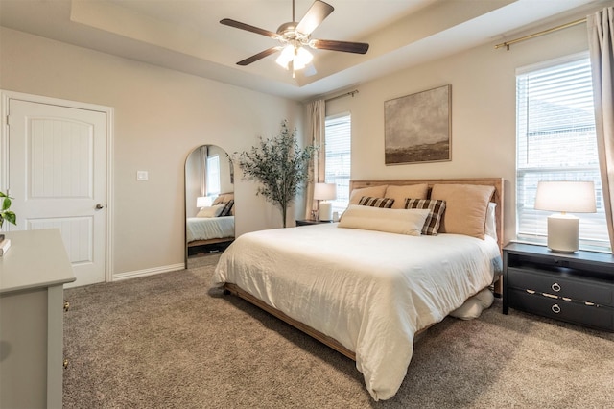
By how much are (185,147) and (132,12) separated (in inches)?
61.7

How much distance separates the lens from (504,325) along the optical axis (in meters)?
2.31

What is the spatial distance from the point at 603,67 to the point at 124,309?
453 centimetres

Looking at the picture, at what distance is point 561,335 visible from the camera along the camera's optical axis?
215 cm

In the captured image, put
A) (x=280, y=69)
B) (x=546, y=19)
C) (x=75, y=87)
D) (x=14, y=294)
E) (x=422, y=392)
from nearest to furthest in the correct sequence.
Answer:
(x=14, y=294) < (x=422, y=392) < (x=546, y=19) < (x=75, y=87) < (x=280, y=69)

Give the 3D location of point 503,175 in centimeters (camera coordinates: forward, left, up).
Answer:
(306, -202, 30)

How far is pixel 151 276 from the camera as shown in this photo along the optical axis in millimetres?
3668

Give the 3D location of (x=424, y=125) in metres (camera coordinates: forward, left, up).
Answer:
(3.65, -1.44, 0.97)

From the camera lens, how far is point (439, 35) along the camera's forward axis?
2.96m

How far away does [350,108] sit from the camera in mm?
4566

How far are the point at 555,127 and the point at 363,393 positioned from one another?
2.91 m

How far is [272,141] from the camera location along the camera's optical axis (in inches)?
196

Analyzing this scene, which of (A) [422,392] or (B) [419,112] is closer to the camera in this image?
(A) [422,392]

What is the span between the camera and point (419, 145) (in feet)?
12.1

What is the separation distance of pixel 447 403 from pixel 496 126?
2742mm

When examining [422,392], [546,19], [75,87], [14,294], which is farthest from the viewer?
[75,87]

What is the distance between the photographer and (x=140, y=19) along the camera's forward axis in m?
3.09

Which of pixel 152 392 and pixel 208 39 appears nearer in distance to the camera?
pixel 152 392

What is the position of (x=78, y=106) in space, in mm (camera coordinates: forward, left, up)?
(3238, 2493, 1071)

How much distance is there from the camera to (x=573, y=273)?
7.64 ft

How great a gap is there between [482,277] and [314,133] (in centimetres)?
347

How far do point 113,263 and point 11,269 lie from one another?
9.10 feet

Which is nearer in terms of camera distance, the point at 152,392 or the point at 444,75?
the point at 152,392
